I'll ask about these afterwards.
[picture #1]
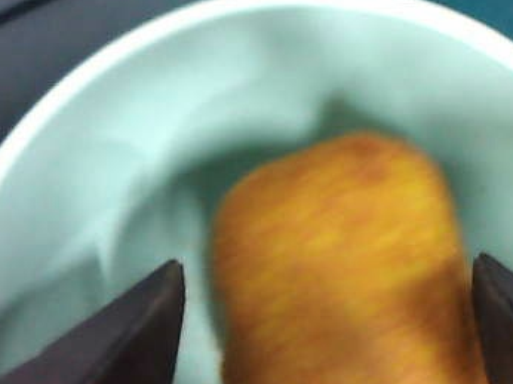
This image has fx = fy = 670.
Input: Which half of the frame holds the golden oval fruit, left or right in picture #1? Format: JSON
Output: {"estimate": "right"}
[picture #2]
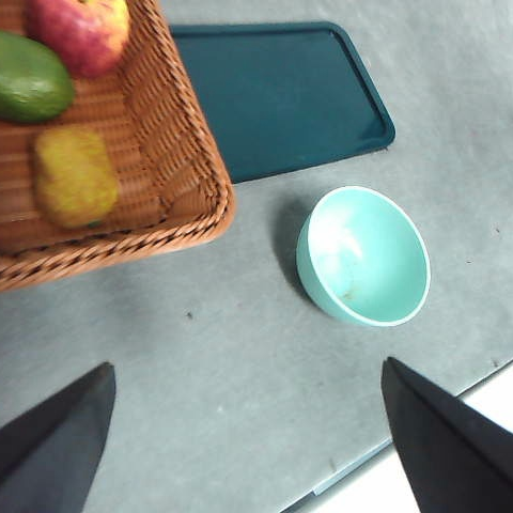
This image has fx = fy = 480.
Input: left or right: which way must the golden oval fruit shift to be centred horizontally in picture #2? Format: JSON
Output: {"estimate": "right"}
